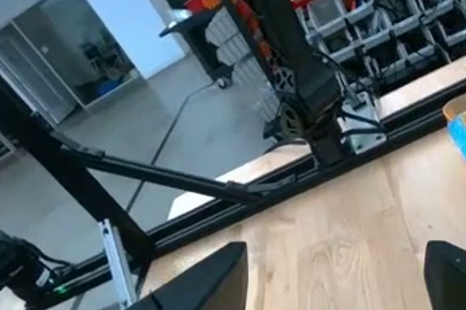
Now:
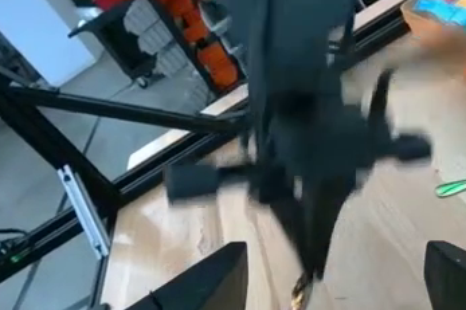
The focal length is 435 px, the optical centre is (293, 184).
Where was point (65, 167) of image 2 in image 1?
[105, 220]
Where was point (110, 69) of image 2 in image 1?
[195, 66]
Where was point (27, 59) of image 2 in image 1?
[123, 50]
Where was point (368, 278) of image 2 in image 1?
out of view
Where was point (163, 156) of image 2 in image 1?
[197, 215]
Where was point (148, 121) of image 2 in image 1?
[184, 185]
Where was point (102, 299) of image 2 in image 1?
out of view
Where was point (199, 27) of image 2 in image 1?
hidden
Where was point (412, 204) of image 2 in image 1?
out of view
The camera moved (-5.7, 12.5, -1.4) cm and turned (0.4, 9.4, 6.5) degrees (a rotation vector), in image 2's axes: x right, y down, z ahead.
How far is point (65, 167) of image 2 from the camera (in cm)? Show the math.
Match in image 1: (105, 220)
Lens distortion: small
Without the rotation = (105, 220) rotated by (-0.4, -9.4, -6.5) degrees = (19, 254)
Shift in y = 254 - 167 = 87 px
Pixels from centre = 254 - 184 = 70 px
Depth = (focal length × move down - pixels from centre × move ahead) / shift = (435 × 12.5 - 70 × (-1.4)) / 87 = (5437.5 - (-98)) / 87 = 5535.5 / 87 = 63.6 cm
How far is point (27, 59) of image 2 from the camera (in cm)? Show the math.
Match in image 1: (123, 50)
Lens distortion: small
Without the rotation = (123, 50) rotated by (-0.4, -9.4, -6.5) degrees = (19, 68)
Shift in y = 68 - 59 = 9 px, too small to triangulate
Depth by eye ≈ 507.1 cm
